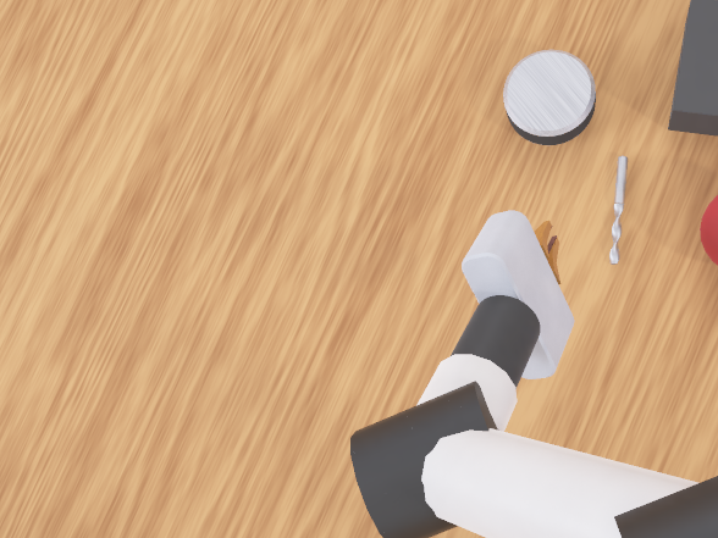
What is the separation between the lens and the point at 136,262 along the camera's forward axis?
0.901m

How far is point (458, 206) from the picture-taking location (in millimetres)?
821

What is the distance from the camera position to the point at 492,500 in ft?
1.404

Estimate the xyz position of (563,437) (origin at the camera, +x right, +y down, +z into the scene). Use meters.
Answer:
(0.183, 0.151, 0.758)

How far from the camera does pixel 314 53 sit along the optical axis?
2.918 ft

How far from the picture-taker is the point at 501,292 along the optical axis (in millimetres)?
605

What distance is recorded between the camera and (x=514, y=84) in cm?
79.1

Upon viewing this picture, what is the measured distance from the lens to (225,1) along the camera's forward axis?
92.8 cm

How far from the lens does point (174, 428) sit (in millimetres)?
858

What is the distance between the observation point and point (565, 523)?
1.261ft

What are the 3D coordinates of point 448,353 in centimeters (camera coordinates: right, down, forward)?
(8.4, 7.9, 79.9)
